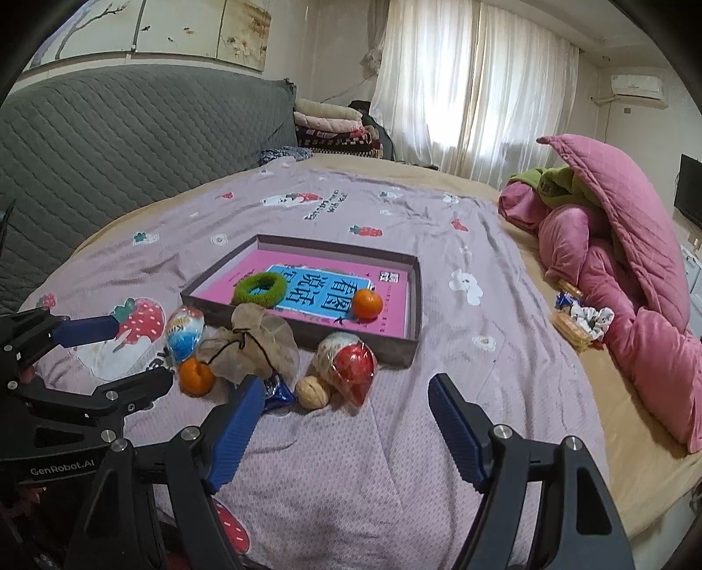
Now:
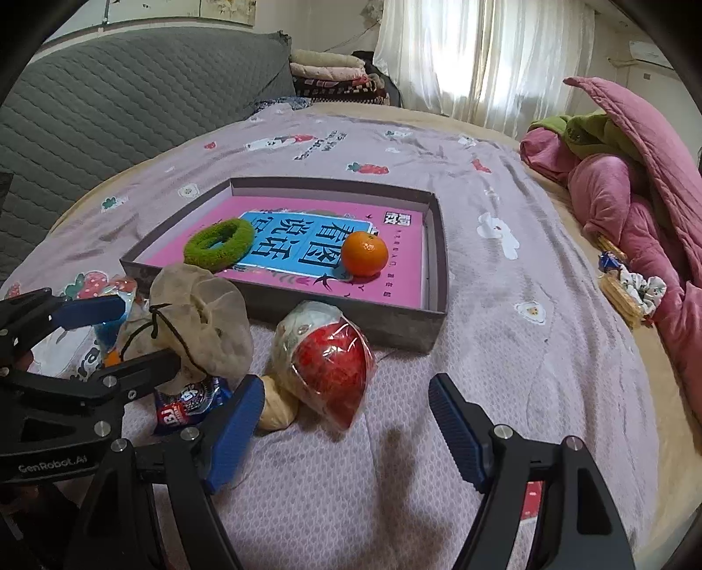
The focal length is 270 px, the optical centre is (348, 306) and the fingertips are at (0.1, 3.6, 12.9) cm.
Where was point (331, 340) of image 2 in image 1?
[354, 352]
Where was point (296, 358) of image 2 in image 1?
[335, 361]
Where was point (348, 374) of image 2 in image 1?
[363, 369]
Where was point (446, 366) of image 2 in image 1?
[420, 374]
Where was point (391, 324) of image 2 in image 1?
[385, 347]
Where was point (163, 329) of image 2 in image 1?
[249, 344]
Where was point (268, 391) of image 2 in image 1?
[313, 384]
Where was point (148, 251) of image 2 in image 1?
[200, 288]
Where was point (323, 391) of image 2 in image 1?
[350, 379]
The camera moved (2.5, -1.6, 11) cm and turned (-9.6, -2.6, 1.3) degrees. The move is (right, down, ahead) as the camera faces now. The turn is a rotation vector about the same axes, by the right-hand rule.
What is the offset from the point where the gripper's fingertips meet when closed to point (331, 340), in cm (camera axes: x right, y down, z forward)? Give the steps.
Match in image 1: (354, 352)
Lens distortion: small
Corrected for the turn = (354, 352) rotated by (9.6, 2.6, -1.3) degrees = (367, 306)
Disparity in x = 367 - 331 = 36 px
Pixels from centre = 367 - 348 = 19 px
Depth = (focal length · move right - pixels from centre · move ahead) / disparity = (270 · 2.5 - 19 · 11) / 36 = (675 - 209) / 36 = 466 / 36 = 12.9 cm
Right of the camera = (x - centre x) · depth / focal length = (331 - 348) · 12.9 / 270 = -0.8 cm
Down from the camera = (y - centre y) · depth / focal length = (340 - 306) · 12.9 / 270 = 1.6 cm
From the fingertips = (right, down, depth) - fingertips = (-0.8, 1.6, 12.9) - (0.1, 3.6, 12.9) = (-0.9, -2.0, 0.0) cm
Is that point where the fingertips would close? no
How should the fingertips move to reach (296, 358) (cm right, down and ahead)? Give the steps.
Match in image 1: (335, 361)
Lens distortion: small
Corrected for the turn = (335, 361) rotated by (9.6, 2.6, -1.3) degrees = (348, 315)
Disparity in x = 348 - 296 = 52 px
Pixels from centre = 348 - 348 = 0 px
Depth = (focal length · move right - pixels from centre · move ahead) / disparity = (270 · 2.5 - 0 · 11) / 52 = (675 - 0) / 52 = 675 / 52 = 13.0 cm
Right of the camera = (x - centre x) · depth / focal length = (296 - 348) · 13.0 / 270 = -2.5 cm
Down from the camera = (y - centre y) · depth / focal length = (358 - 306) · 13.0 / 270 = 2.5 cm
From the fingertips = (right, down, depth) - fingertips = (-2.5, 2.5, 13.0) - (0.1, 3.6, 12.9) = (-2.6, -1.1, 0.1) cm
Is that point where the fingertips would close? maybe
